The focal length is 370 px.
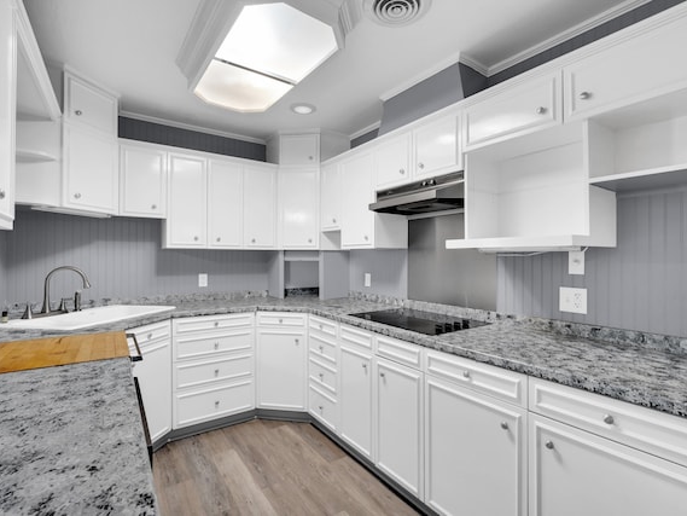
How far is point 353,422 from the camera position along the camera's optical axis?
243cm

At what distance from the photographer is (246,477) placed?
2.26 meters

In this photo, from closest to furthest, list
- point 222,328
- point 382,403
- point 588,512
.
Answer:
point 588,512
point 382,403
point 222,328

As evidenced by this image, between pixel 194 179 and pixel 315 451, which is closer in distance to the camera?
pixel 315 451

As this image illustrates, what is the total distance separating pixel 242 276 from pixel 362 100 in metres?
1.97

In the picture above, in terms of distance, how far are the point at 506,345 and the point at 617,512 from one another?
2.24 feet

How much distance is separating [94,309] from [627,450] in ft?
10.6

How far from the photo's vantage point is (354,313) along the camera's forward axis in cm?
266

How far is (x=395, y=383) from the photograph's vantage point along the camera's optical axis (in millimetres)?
2063

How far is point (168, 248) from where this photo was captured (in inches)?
124

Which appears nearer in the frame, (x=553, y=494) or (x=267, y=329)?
(x=553, y=494)

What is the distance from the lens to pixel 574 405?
127 cm

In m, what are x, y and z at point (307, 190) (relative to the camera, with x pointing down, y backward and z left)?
(-0.63, -3.47, 0.33)

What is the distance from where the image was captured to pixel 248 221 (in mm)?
3392

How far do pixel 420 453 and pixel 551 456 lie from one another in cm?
72

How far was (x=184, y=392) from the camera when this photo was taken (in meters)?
2.76

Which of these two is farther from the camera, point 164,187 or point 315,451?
point 164,187

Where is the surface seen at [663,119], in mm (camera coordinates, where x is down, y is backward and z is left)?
(-594, -1522, -1369)

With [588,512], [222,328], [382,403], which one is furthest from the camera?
[222,328]

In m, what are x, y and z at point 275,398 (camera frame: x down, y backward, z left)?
(1.13, -3.03, 0.54)

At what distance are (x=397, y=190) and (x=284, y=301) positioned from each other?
1.50 metres

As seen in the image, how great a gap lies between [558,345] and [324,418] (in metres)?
1.77

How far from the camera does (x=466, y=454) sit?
1.65 m
